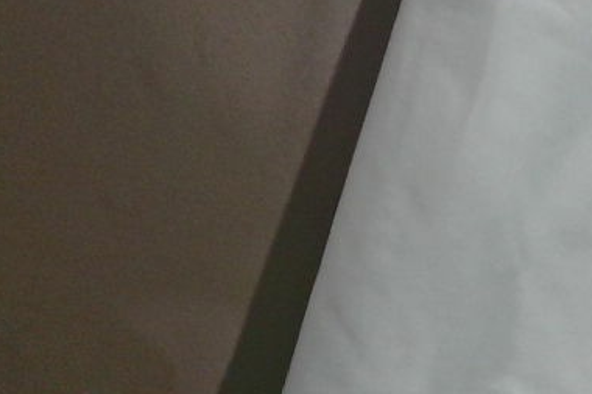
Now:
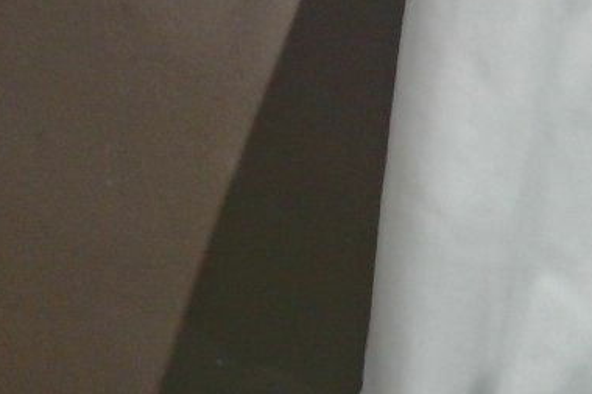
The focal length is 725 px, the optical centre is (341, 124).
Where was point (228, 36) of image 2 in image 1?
[218, 227]
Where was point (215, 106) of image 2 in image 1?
[204, 305]
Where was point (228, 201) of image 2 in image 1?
out of view
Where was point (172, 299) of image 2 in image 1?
out of view
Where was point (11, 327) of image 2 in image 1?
out of view
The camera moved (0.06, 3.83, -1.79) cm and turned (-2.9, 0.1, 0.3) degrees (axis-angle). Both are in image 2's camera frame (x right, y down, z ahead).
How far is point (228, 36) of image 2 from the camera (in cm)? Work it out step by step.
Match in image 1: (218, 227)
Lens distortion: small
With the camera's turn undone = (218, 227) rotated by (2.9, -0.1, -0.3) degrees = (218, 190)
Disparity in y = 190 - 36 = 154 px
Pixels from centre = 190 - 124 = 66 px
Depth = (focal length * move down - pixels from centre * move ahead) / disparity = (725 * 3.83 - 66 * (-1.79)) / 154 = (2776.75 - (-118.14)) / 154 = 2894.89 / 154 = 18.8 cm
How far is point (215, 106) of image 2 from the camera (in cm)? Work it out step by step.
Match in image 1: (204, 305)
Lens distortion: small
With the camera's turn undone = (204, 305) rotated by (2.9, -0.1, -0.3) degrees = (205, 267)
Disparity in y = 267 - 106 = 161 px
Pixels from centre = 267 - 124 = 143 px
Depth = (focal length * move down - pixels from centre * move ahead) / disparity = (725 * 3.83 - 143 * (-1.79)) / 161 = (2776.75 - (-255.97)) / 161 = 3032.72 / 161 = 18.8 cm
